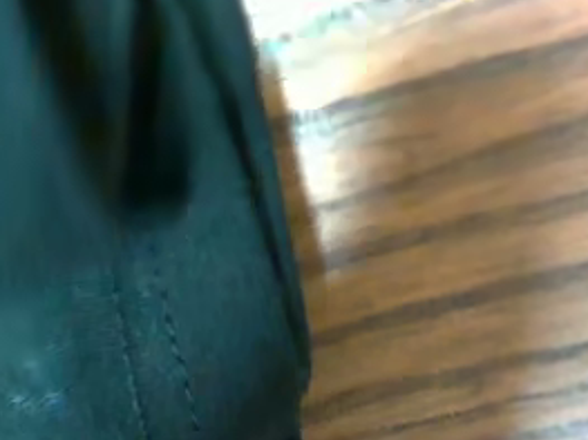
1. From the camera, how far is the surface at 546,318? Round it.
0.09 m
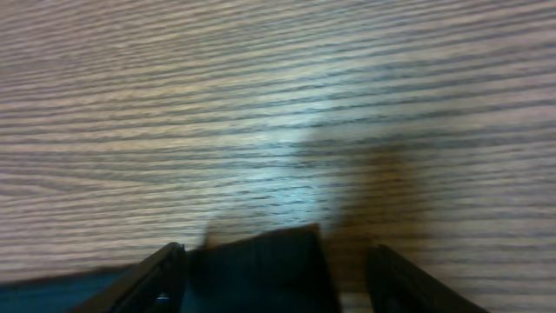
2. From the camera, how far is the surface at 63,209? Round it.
0.13 m
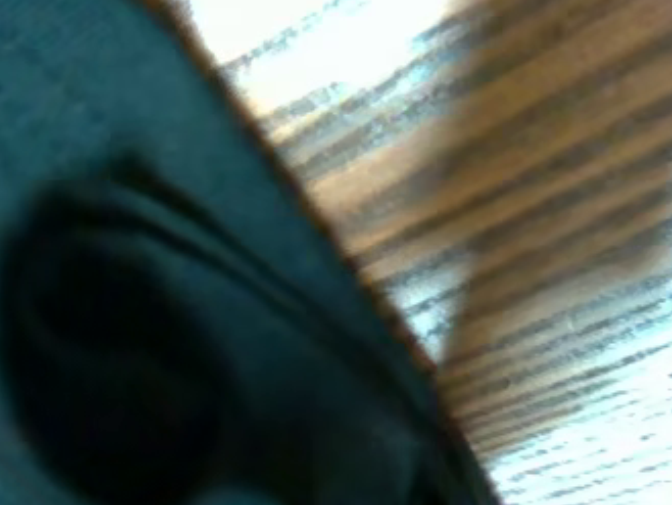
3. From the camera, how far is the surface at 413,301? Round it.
0.08 m
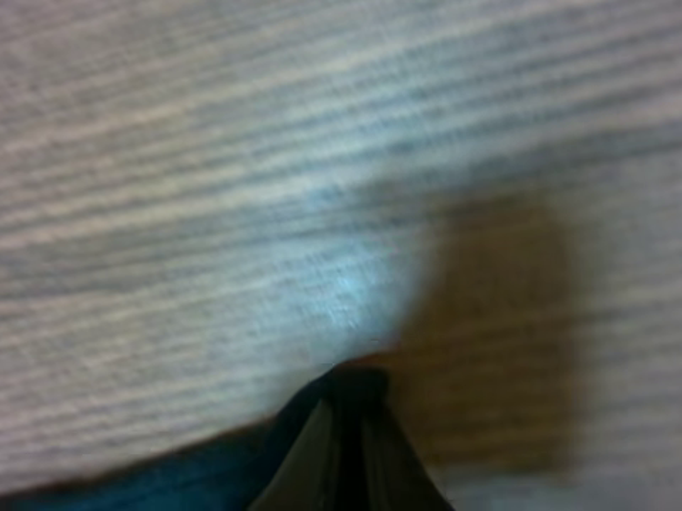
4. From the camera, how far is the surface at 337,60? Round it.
0.10 m
